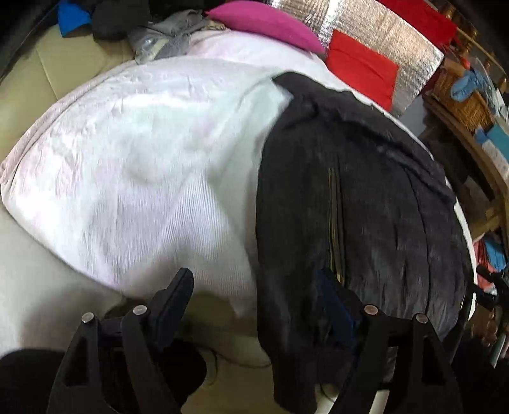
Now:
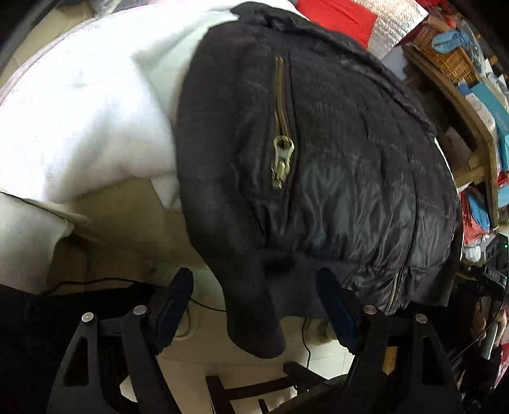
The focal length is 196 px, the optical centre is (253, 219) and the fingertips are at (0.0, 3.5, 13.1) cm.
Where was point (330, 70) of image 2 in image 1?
[370, 174]
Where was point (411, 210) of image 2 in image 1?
[422, 303]
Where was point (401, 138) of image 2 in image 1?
[424, 234]
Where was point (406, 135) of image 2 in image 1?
[429, 225]
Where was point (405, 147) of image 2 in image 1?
[426, 242]
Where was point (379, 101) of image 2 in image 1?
[409, 197]
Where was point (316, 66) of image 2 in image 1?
[360, 173]
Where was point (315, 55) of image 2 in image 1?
[357, 153]
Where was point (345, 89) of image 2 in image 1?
[382, 196]
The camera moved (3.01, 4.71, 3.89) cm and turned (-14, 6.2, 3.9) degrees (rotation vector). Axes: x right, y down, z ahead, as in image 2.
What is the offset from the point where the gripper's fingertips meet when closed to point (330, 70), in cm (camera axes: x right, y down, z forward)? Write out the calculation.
In image 1: (370, 174)
Lens distortion: too large to triangulate
Depth ≈ 14.9 cm
Right of the camera ≈ 8.0 cm
Down from the camera ≈ -15.5 cm
Offset = (right, down, depth) − fingertips = (8.0, -15.5, 14.9) − (0.0, 3.5, 13.1) = (8.0, -19.0, 1.8) cm
Between the fingers? no
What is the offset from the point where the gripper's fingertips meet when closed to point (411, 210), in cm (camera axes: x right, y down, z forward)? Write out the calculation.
In image 1: (422, 303)
Lens distortion: too large to triangulate
Depth ≈ 13.7 cm
Right of the camera ≈ 14.5 cm
Down from the camera ≈ -0.8 cm
Offset = (right, down, depth) − fingertips = (14.5, -0.8, 13.7) − (0.0, 3.5, 13.1) = (14.5, -4.3, 0.6) cm
Between the fingers? no
